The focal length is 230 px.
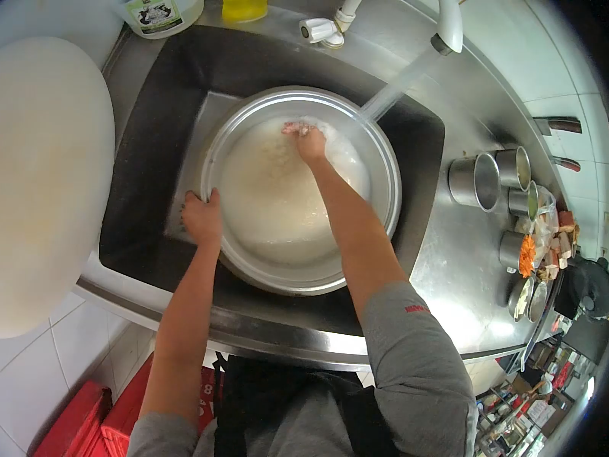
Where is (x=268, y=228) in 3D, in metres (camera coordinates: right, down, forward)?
(-0.089, 0.001, 0.571)

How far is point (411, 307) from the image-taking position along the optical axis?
224mm

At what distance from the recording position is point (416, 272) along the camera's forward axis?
447mm

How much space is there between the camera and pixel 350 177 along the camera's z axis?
1.962 ft

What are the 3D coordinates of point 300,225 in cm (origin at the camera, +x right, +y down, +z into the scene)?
(-0.9, -0.7, 59.5)

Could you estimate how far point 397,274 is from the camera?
0.945 feet

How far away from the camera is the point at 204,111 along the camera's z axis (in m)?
0.62

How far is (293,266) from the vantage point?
608 millimetres

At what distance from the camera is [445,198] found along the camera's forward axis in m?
0.44

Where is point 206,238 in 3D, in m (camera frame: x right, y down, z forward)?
(-0.171, 0.017, 0.385)

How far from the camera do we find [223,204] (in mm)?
531

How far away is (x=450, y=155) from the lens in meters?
0.43
